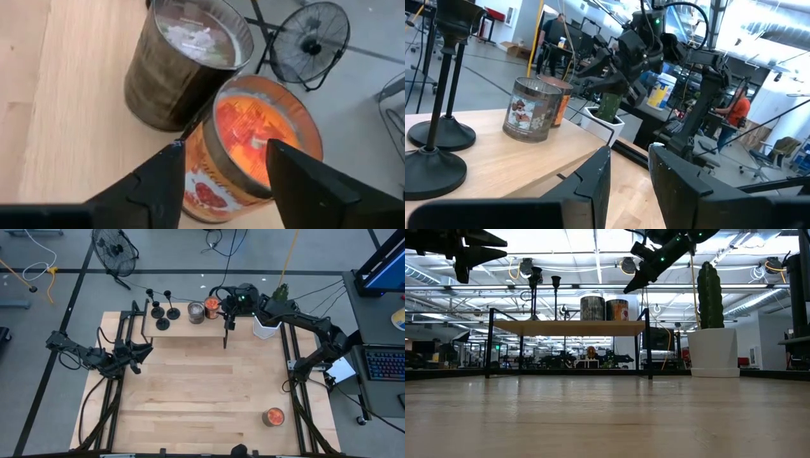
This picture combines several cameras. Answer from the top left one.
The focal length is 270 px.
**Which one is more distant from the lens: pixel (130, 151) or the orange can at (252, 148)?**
pixel (130, 151)

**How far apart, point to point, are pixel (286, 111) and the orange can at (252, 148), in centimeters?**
4.2 centimeters

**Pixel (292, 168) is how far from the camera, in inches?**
3.2 inches

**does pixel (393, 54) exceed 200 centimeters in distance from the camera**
yes

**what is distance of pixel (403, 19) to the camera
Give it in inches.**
140.5 inches

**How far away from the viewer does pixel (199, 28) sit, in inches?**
7.8 inches

